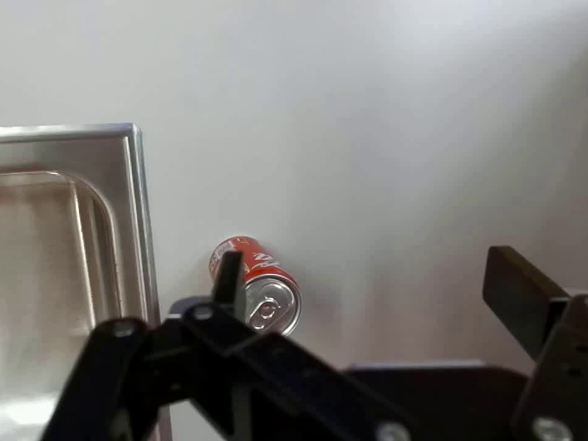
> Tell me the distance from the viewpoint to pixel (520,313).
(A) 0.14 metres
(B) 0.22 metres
(A)
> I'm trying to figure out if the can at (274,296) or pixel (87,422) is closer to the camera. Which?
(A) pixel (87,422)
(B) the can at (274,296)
(A)
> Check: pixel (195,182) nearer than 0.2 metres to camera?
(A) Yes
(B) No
(B)
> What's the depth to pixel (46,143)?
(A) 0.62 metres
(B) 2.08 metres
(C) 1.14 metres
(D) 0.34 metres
(D)
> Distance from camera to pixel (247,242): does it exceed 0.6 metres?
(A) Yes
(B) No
(B)
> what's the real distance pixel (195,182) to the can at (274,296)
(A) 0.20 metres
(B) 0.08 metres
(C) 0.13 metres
(C)
